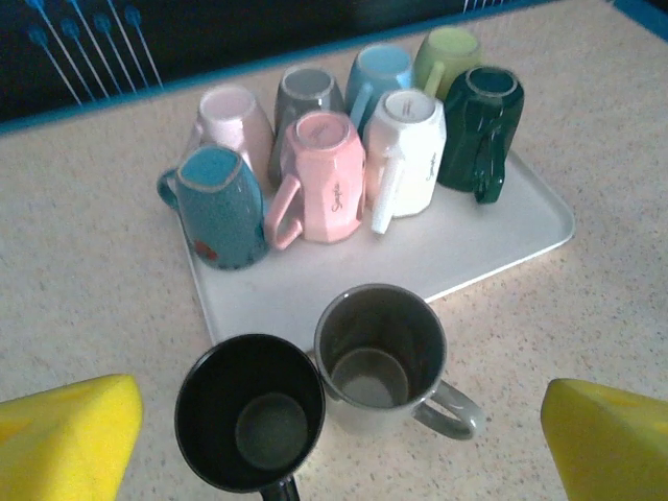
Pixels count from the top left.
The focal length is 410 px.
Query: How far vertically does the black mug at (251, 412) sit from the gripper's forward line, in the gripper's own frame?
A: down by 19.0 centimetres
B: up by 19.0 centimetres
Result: A
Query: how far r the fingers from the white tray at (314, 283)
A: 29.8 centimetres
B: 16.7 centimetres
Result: A
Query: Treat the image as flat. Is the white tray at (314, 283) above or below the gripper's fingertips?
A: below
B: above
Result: B
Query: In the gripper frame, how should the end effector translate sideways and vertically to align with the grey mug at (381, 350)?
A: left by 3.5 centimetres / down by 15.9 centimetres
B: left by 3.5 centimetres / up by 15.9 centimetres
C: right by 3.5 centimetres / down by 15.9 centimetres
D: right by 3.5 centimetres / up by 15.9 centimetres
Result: C
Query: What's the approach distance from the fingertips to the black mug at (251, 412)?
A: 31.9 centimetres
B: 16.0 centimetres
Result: B
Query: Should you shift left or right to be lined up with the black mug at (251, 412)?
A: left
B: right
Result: A
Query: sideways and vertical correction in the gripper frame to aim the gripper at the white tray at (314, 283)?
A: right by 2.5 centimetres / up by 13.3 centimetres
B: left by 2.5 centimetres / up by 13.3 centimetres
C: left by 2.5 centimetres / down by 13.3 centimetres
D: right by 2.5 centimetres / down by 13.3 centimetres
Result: C
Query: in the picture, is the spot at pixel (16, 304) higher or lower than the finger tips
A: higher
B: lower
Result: A
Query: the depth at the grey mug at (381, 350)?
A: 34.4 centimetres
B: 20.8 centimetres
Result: A
